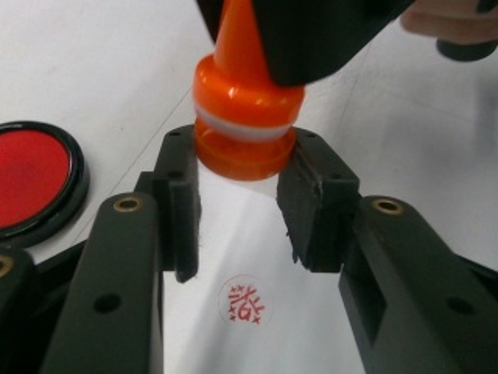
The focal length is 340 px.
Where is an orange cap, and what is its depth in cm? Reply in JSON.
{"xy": [246, 108], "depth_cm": 7.6}
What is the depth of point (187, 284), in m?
0.148
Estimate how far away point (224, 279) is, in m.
0.150
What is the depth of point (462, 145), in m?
0.197
